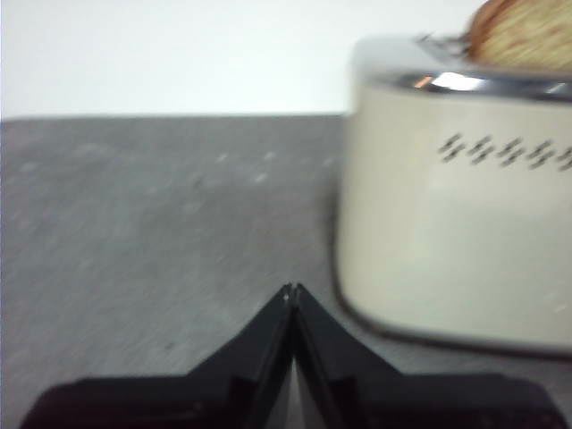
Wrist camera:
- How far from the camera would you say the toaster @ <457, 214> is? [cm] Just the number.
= 21.0
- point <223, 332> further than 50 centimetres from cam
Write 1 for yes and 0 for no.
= 0
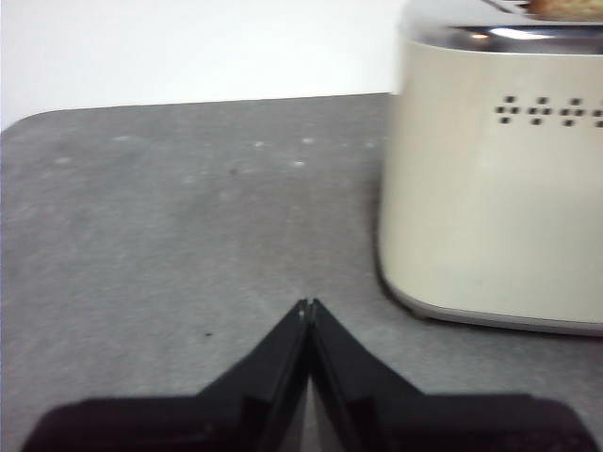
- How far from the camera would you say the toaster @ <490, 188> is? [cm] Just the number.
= 21.0
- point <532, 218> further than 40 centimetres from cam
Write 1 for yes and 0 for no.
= 0
